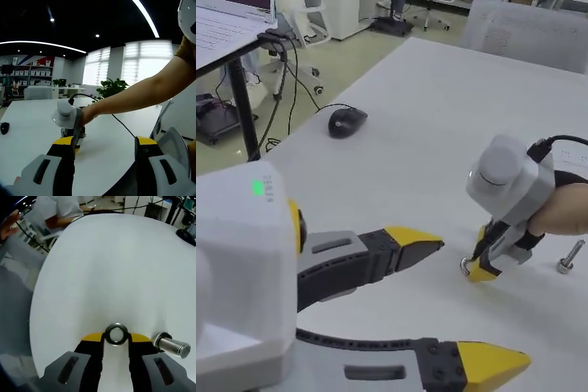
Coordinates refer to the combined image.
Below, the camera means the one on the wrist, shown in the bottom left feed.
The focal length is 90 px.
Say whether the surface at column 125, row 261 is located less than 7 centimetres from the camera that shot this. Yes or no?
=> No
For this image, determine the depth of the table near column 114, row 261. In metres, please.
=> 0.15 metres
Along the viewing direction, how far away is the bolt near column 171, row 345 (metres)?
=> 0.06 metres
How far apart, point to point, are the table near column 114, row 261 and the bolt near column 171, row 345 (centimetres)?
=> 16 centimetres
